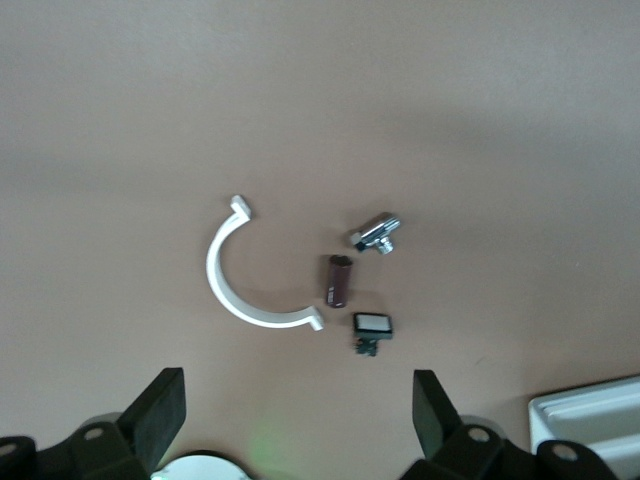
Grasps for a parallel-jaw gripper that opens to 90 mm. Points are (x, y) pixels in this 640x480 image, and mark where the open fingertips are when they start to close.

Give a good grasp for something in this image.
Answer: [[318, 277], [356, 280]]

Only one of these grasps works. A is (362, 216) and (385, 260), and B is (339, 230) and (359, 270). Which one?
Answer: A

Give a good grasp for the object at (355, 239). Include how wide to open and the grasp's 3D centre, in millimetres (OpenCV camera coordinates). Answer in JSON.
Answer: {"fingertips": [[367, 216], [388, 256]], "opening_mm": 60, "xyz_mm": [66, -9, 469]}

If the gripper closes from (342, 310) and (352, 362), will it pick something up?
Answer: No

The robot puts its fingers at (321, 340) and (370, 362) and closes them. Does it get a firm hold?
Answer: No

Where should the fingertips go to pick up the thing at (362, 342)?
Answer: [[362, 356], [377, 308]]

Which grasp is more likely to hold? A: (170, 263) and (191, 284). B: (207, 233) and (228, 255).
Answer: B

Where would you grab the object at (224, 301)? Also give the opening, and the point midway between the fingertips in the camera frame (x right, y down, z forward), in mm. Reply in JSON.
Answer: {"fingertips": [[209, 297], [239, 277]], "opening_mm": 50, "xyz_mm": [-126, 55, 493]}

